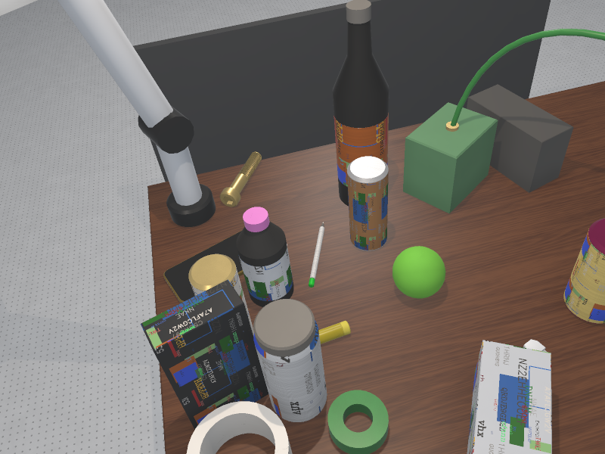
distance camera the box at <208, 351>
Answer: 526 millimeters
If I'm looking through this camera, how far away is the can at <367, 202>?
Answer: 705 millimeters
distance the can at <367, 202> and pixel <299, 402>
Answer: 269 millimeters
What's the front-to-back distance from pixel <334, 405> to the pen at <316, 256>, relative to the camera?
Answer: 173 millimeters
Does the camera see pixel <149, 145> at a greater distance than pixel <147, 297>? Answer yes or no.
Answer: yes
